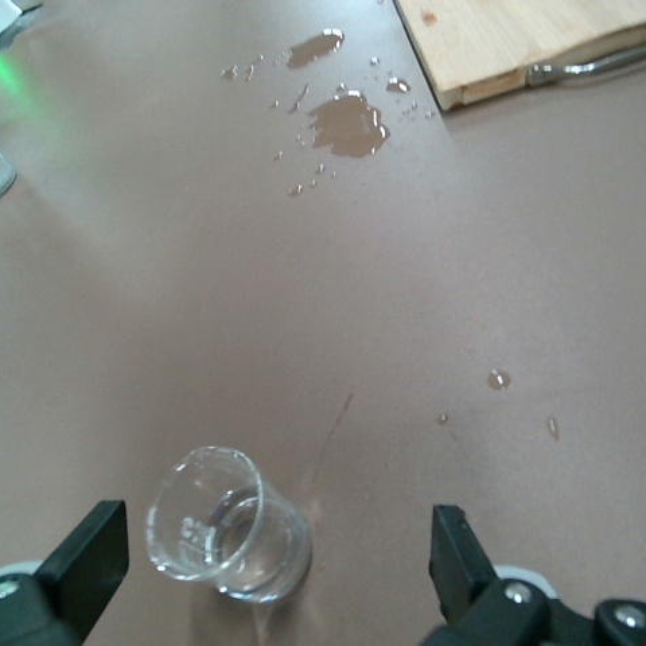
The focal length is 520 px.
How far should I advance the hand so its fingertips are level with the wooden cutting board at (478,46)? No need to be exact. 0.26 meters
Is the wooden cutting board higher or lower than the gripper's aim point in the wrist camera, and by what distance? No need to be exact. Up by 0.24 meters
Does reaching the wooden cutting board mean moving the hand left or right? Right
